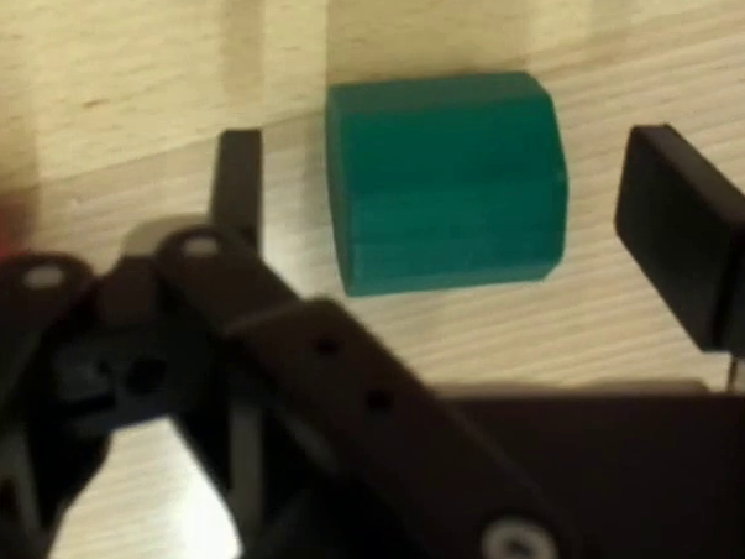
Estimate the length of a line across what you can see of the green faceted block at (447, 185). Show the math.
Physical size ≈ 3.8 cm
Endpoints: (438, 76), (457, 287)
Size in pixels = √((457 − 438)² + (287 − 76)²) = 212 px
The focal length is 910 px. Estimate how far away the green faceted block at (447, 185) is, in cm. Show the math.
Distance = focal length × physical size / size in pixels = 910 × 3.8 / 212 = 16.3 cm
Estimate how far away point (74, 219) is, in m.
0.187
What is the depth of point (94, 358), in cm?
11.0
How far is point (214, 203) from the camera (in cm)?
13.4
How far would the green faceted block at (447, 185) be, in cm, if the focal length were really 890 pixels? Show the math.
Distance = focal length × physical size / size in pixels = 890 × 3.8 / 212 = 16.0 cm
